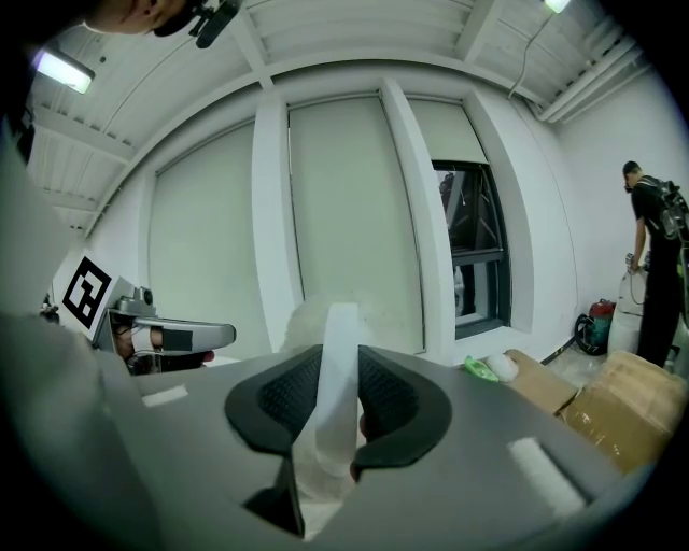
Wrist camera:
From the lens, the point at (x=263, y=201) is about 89.4 cm away.
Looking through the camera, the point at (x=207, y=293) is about 107.2 cm away.
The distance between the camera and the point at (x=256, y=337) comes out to 105.4 cm.
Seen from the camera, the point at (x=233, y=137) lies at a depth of 104.1 cm.
